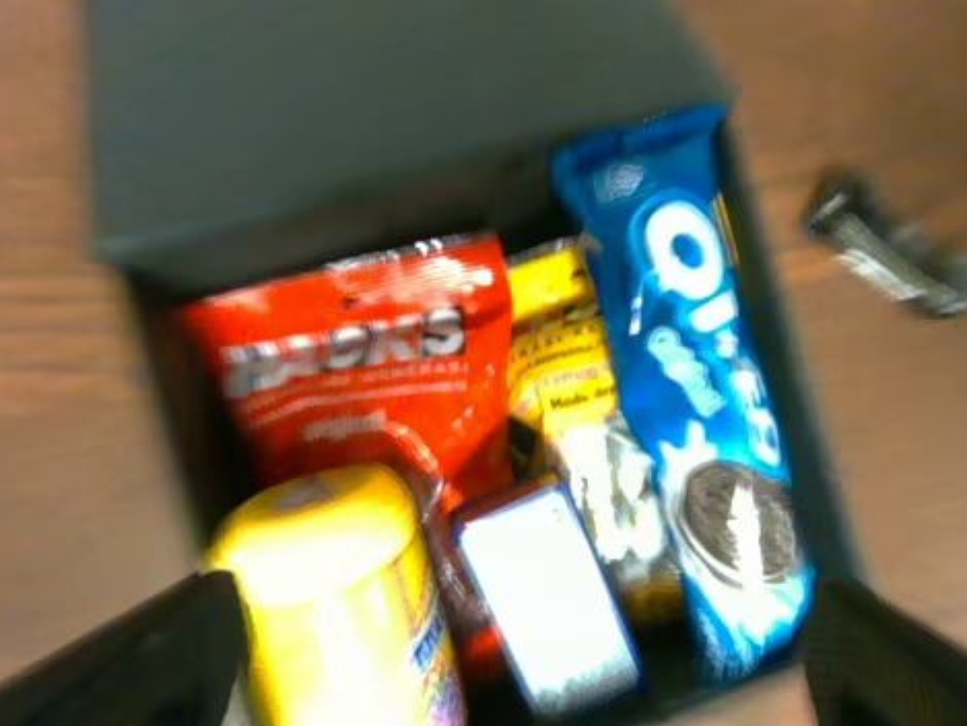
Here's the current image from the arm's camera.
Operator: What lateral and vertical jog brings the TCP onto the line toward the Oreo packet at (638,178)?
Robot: right 37 mm, up 36 mm
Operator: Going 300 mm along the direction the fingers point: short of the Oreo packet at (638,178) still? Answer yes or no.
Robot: no
